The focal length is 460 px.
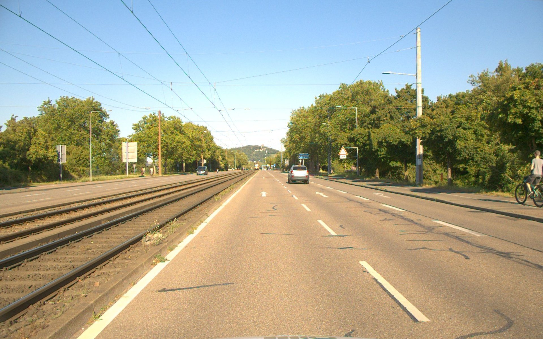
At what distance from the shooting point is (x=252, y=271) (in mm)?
6758

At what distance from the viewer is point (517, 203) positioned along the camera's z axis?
1733 cm

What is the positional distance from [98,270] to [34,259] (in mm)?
2046

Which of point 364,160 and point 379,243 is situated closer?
point 379,243

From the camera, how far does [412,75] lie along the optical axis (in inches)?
1381

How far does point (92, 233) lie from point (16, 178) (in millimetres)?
37442

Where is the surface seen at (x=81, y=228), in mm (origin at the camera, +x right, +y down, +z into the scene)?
(-5165, 1582, 12152)

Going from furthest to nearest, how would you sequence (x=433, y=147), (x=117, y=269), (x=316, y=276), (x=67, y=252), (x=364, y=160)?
(x=364, y=160) → (x=433, y=147) → (x=67, y=252) → (x=117, y=269) → (x=316, y=276)

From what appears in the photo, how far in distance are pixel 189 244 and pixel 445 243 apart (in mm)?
5208

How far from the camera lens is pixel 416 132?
29198mm

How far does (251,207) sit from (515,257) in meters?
10.6

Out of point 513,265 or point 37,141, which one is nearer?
point 513,265

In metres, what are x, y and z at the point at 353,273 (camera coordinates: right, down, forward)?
(1.14, 1.50, 6.70)

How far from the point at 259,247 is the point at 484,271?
155 inches

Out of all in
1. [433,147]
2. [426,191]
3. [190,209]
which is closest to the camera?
[190,209]

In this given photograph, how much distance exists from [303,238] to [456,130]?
20.4 meters

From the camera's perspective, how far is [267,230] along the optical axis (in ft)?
36.7

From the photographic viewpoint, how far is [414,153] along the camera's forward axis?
120ft

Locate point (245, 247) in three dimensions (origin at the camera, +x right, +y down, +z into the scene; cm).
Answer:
(-57, 147, 865)

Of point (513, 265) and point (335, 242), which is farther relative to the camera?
point (335, 242)

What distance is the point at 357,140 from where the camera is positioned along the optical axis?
48564mm

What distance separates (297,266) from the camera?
7.05 m

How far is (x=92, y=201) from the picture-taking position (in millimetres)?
21502
